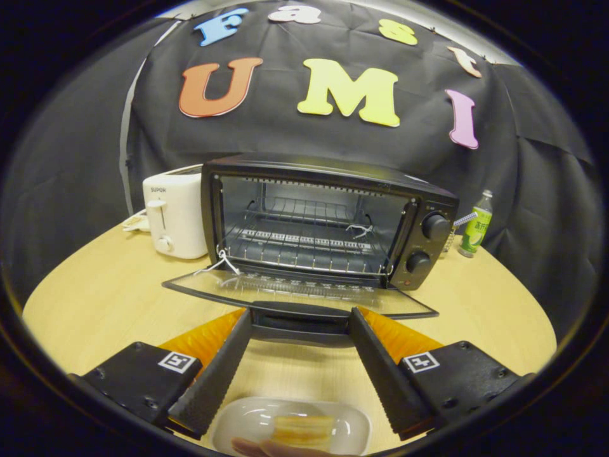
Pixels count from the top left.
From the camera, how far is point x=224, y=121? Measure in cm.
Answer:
Its depth is about 55.4 cm.
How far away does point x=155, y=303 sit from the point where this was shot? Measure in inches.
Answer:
8.6 in, roughly.
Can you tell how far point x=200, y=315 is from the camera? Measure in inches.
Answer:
It's about 8.7 in away.
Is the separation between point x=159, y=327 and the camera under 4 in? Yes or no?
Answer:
No
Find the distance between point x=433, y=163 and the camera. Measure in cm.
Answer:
Close to 59.5 cm.
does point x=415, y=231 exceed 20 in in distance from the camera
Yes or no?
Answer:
No
